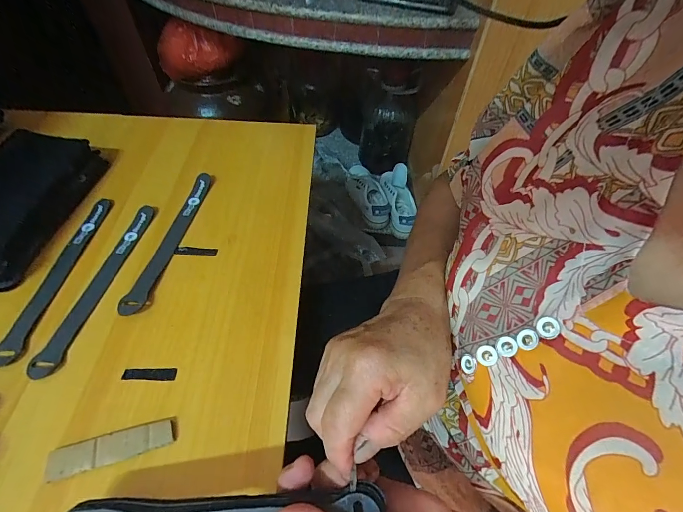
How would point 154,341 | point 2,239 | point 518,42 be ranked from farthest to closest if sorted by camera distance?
point 518,42, point 2,239, point 154,341

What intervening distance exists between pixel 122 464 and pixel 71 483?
0.113ft

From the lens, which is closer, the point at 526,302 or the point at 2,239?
the point at 526,302

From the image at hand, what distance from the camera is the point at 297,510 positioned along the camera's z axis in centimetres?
18.6

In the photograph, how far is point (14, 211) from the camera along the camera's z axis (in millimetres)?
376

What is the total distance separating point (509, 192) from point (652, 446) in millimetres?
151

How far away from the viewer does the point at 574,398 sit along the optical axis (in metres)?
0.172

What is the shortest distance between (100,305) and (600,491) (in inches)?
15.44

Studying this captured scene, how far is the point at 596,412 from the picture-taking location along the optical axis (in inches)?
6.46

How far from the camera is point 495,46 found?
0.582 m

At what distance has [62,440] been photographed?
26.3 cm

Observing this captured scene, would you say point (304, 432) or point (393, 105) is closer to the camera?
point (304, 432)

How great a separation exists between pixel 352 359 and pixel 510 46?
0.643 meters

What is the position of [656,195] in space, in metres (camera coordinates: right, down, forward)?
(0.145, -0.028, 0.157)

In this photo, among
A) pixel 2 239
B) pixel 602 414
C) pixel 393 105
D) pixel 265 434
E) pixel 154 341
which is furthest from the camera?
pixel 393 105

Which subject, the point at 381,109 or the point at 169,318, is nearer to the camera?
the point at 169,318

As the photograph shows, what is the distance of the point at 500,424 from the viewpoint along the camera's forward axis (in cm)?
19.1

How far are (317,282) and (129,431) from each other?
0.641m

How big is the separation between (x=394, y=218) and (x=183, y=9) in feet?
2.144

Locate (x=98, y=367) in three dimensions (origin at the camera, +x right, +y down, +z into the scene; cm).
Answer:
(-21.0, 9.6, 29.4)

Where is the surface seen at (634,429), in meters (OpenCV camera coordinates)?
(0.131, 0.077, 0.152)

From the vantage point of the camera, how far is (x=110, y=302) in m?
0.328

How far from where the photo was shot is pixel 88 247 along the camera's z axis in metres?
0.367
